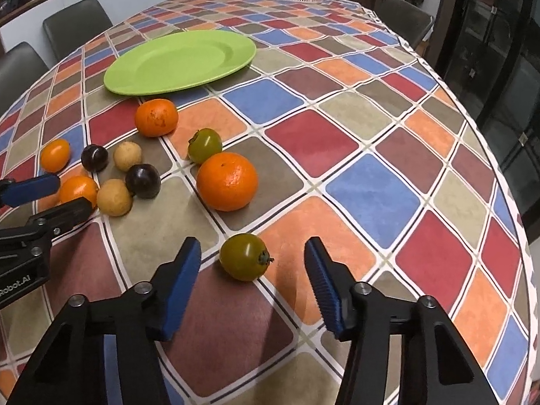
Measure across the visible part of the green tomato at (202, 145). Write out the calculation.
Physical size ≈ 2.8 cm
Edge pixels: (188, 154), (219, 135)
Size in pixels = sqrt((219 - 188)^2 + (154 - 135)^2) = 36 px
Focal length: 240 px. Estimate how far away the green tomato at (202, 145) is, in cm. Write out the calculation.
Distance = focal length * physical size / size in pixels = 240 * 2.8 / 36 = 18.7 cm
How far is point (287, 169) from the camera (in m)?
0.188
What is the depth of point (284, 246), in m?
0.148
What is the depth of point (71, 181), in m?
0.145
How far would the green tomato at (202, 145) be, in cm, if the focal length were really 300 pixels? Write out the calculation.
Distance = focal length * physical size / size in pixels = 300 * 2.8 / 36 = 23.3 cm
